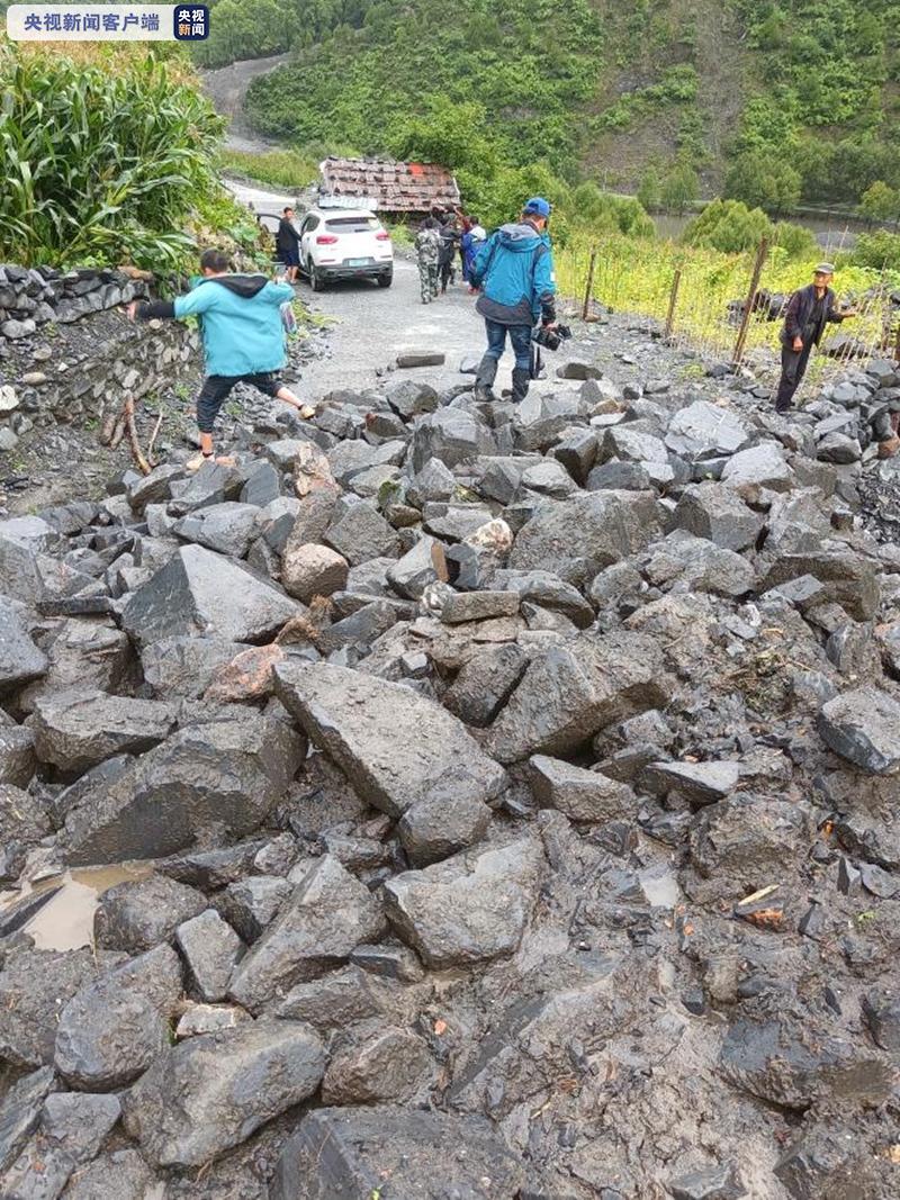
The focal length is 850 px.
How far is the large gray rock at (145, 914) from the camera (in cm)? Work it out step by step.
Edges: (95, 944), (206, 897)
True size: about 40.1 cm
Size in the image = sqrt((206 - 95)^2 + (944 - 897)^2) = 121 px
Distance from the camera = focal length * true size / size in the image = 850 * 40.1 / 121 = 281.7 cm
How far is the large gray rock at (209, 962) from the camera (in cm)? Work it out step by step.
Edges: (193, 917), (223, 1000)
True size: about 27.8 cm
Size in the image = sqrt((223 - 193)^2 + (1000 - 917)^2) = 88 px
Distance from the camera = focal length * true size / size in the image = 850 * 27.8 / 88 = 268.5 cm
